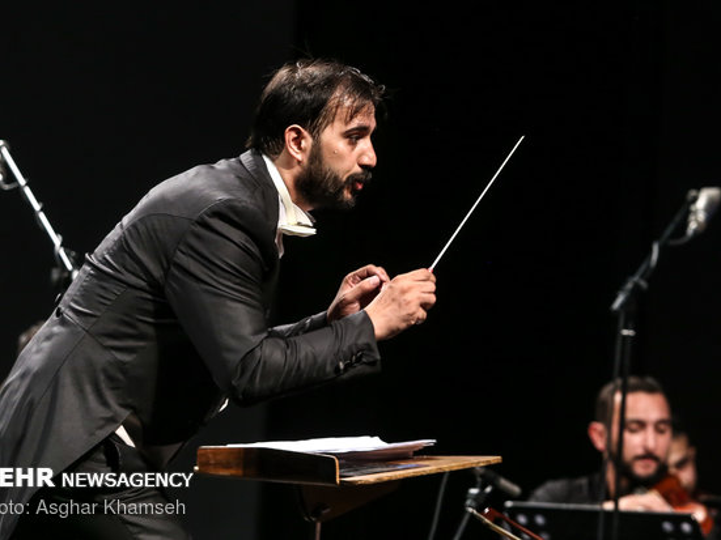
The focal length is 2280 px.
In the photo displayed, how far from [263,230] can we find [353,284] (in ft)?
2.79

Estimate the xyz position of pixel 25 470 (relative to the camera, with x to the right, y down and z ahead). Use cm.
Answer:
(-58, 35, 397)

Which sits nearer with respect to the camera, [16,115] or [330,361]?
[330,361]

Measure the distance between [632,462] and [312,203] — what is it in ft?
15.3

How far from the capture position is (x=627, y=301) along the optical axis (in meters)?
7.70

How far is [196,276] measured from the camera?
3989mm

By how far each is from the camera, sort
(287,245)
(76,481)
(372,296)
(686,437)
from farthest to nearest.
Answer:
(686,437)
(287,245)
(372,296)
(76,481)

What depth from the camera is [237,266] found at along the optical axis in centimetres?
403

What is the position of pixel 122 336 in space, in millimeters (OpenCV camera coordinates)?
(-433, 121, 4135)

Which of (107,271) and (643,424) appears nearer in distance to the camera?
(107,271)

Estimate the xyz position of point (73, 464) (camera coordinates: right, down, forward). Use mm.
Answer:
(-505, 344, 4010)

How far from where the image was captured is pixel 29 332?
789cm

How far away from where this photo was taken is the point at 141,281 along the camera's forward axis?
414cm

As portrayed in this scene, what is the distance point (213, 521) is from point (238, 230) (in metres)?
4.81

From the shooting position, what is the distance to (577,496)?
8971mm

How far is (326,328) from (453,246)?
356 centimetres

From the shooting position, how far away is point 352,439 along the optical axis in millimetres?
4062

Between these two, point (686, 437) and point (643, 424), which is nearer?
point (643, 424)

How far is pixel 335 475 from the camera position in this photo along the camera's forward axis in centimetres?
337

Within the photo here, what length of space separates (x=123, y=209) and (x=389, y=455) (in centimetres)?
502

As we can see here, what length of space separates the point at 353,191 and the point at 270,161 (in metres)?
0.19

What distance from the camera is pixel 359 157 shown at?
4.66 m

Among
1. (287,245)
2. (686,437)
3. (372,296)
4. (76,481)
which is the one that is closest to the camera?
(76,481)
